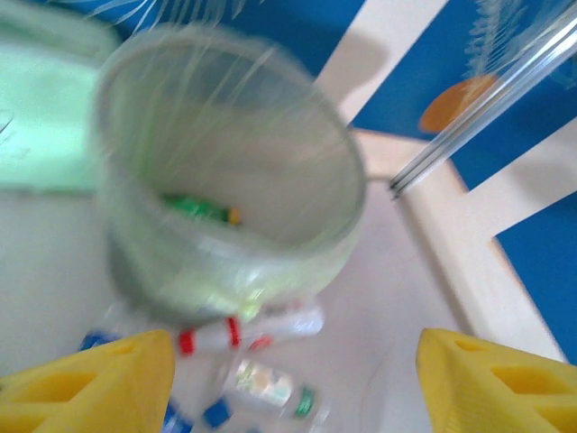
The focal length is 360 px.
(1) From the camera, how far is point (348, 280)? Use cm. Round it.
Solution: 66 cm.
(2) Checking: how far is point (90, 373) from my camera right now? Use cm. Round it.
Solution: 7 cm.
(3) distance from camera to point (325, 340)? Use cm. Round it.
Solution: 57 cm.
